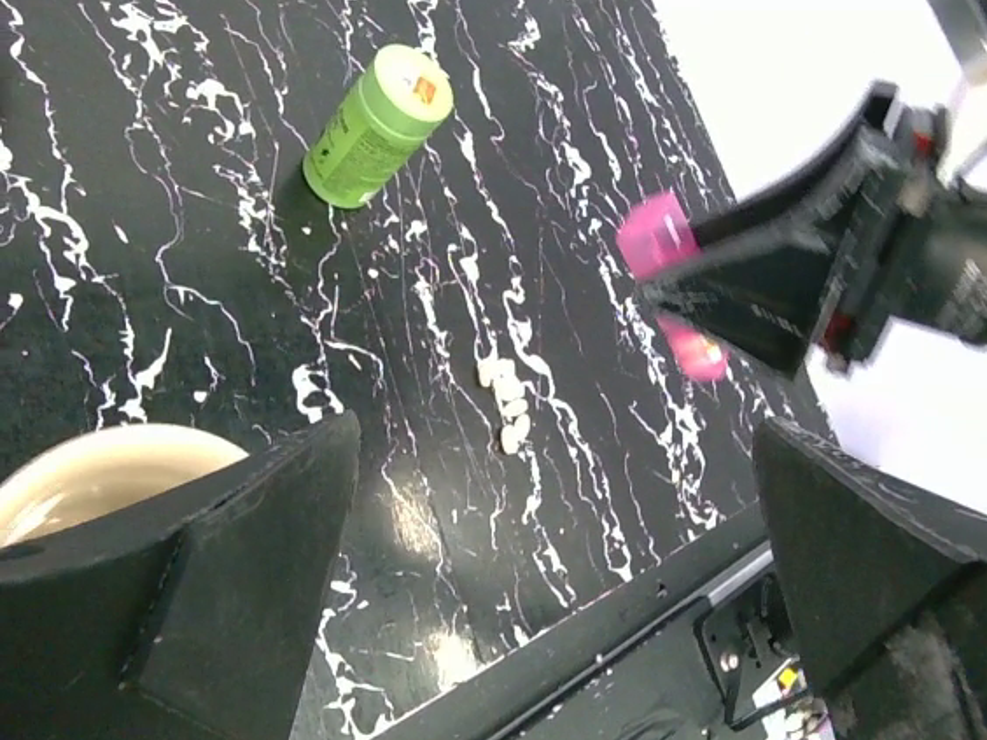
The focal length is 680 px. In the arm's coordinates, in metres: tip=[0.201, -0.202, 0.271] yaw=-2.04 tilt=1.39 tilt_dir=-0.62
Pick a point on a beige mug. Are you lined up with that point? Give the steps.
Beige mug: at (114, 467)
Where the gripper would land, going straight down: (209, 564)
Offset right in the image: about -0.064 m
Offset up in the image: about 0.008 m
Image right, in the arm's axes = (cos(yaw), sin(yaw)) = (cos(-2.04), sin(-2.04)) = (-0.452, -0.892)
Image up, in the arm's axes = (-sin(yaw), cos(yaw)) = (0.892, -0.452)
Move = offset right * image right + offset up * image up = -0.064 * (-0.452, -0.892) + 0.008 * (0.892, -0.452) = (0.036, 0.053) m
Goal = tip + move = (0.201, -0.202) + (0.036, 0.053) = (0.237, -0.149) m
Length of the move = sqrt(0.036^2 + 0.053^2) = 0.064 m
Lined up (within 0.02 m)? 0.064 >= 0.02, so no
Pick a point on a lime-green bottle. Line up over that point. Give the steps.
Lime-green bottle: at (398, 104)
Where the gripper would land, going straight down: (209, 564)
Offset right in the image: about 0.016 m
Offset up in the image: about 0.231 m
Image right, in the arm's axes = (cos(yaw), sin(yaw)) = (cos(-2.04), sin(-2.04)) = (-0.452, -0.892)
Image up, in the arm's axes = (-sin(yaw), cos(yaw)) = (0.892, -0.452)
Move = offset right * image right + offset up * image up = 0.016 * (-0.452, -0.892) + 0.231 * (0.892, -0.452) = (0.199, -0.119) m
Goal = tip + move = (0.201, -0.202) + (0.199, -0.119) = (0.400, -0.321) m
Length of the move = sqrt(0.199^2 + (-0.119)^2) = 0.232 m
Lined up to begin with (within 0.02 m)? 0.232 >= 0.02, so no
